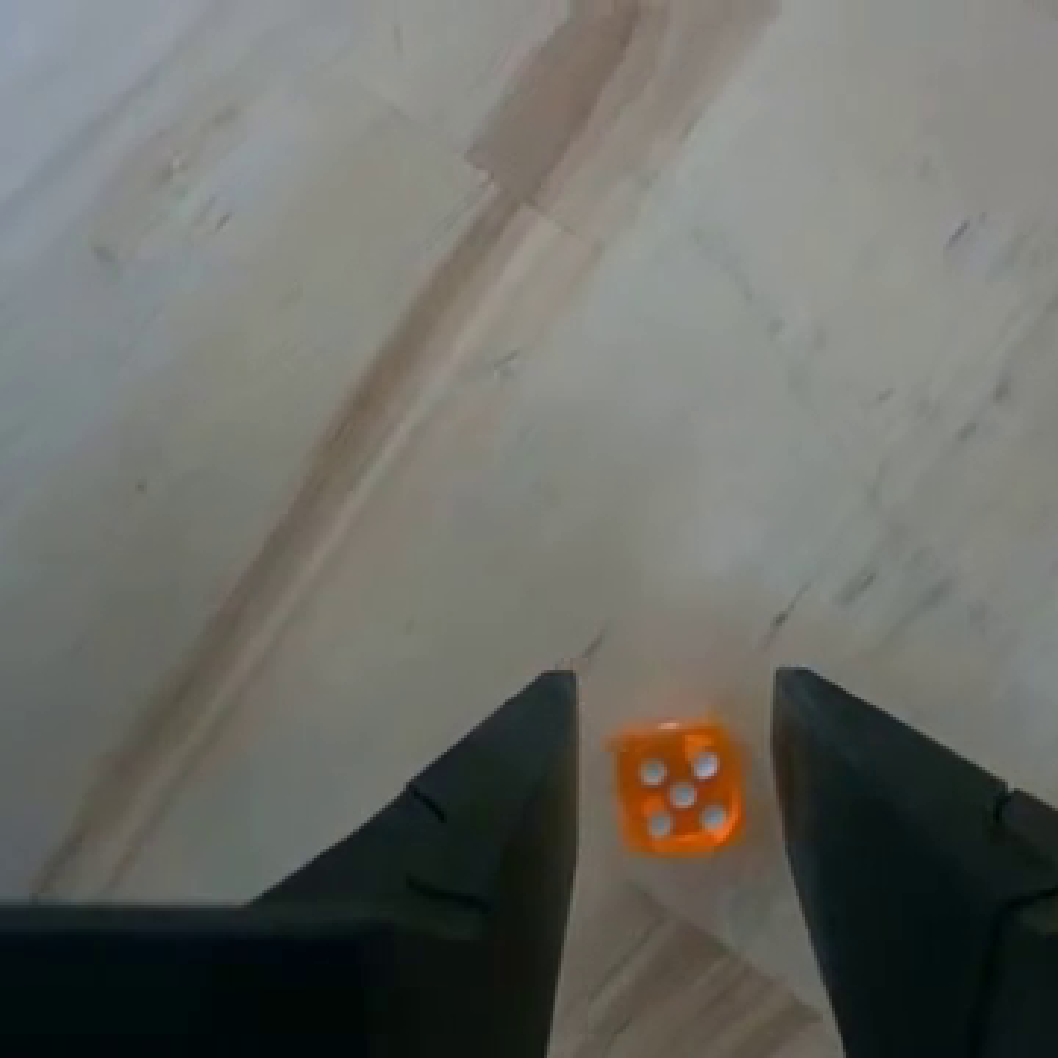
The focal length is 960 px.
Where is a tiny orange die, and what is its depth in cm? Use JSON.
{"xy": [677, 792], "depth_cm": 11.3}
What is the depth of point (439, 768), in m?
0.079
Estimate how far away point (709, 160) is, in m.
0.126
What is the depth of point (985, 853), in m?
0.064
